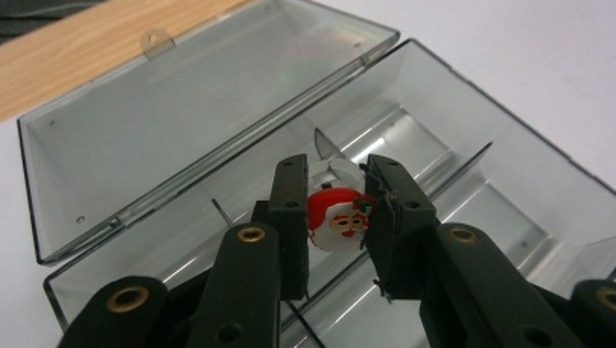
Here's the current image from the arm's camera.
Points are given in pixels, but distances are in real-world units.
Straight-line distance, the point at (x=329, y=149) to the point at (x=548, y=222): 11 centimetres.
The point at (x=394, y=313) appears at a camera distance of 15 centimetres.
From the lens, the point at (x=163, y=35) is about 21 centimetres away.
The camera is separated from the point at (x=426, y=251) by 7 centimetres.
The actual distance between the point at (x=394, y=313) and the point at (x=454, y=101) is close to 10 centimetres.
